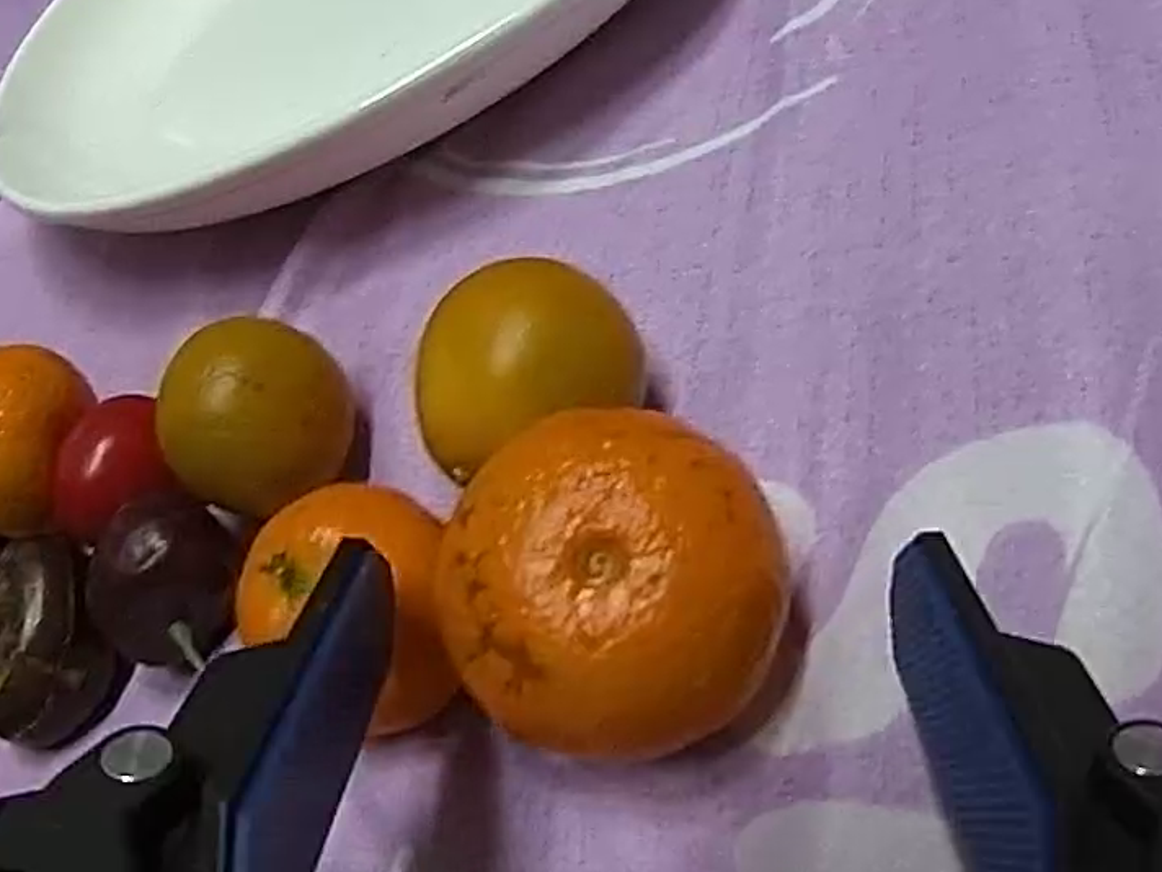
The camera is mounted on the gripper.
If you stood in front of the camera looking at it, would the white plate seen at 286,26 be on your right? yes
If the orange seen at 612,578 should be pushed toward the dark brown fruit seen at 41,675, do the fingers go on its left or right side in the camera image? right
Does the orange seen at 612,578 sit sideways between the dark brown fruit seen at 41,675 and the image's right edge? yes
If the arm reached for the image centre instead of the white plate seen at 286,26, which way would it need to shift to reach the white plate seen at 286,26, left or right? left
